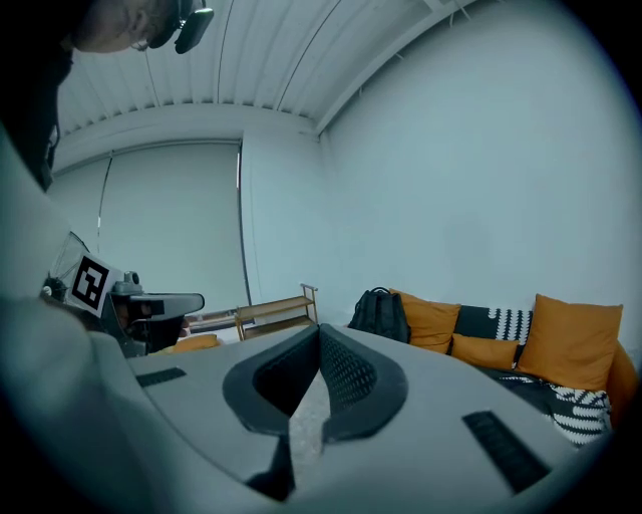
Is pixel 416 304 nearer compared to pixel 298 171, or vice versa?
pixel 416 304

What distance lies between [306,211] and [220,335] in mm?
1467

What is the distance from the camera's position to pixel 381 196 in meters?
1.185

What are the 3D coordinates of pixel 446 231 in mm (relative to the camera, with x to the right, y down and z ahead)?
(779, -143, 797)

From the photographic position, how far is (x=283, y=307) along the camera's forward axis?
4.091 feet

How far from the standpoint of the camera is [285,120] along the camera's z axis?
139.1cm

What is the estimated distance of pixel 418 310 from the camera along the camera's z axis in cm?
81.8

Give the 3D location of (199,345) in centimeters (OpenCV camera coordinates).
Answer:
(-86.9, 64.4, 79.4)

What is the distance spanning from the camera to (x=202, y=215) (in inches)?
46.98

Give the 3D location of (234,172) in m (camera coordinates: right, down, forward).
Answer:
(-0.922, -0.852, 1.337)

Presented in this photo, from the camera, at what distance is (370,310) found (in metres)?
0.885

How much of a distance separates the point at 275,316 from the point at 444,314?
1394 millimetres

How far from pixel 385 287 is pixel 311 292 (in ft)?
2.207

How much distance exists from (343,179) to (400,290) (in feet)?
4.071

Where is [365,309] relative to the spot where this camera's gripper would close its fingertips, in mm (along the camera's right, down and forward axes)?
(275, 296, 798)

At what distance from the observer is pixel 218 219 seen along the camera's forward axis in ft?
4.171

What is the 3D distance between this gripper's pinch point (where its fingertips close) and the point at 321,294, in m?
1.563

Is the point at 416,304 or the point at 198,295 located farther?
the point at 416,304

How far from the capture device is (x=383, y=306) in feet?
2.895

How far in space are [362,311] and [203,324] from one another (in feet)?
4.773

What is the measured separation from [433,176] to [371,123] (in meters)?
0.799

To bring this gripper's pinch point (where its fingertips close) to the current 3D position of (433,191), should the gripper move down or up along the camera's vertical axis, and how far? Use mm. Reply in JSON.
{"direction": "up", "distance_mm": 465}

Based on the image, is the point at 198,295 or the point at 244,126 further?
the point at 244,126

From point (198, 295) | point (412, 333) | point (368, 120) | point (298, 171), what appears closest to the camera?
point (198, 295)

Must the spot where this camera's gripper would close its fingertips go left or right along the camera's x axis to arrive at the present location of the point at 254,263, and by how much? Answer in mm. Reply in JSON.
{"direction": "left", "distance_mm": 609}

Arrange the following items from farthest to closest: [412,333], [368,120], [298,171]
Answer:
[298,171] → [368,120] → [412,333]

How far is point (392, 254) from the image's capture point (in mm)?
1165
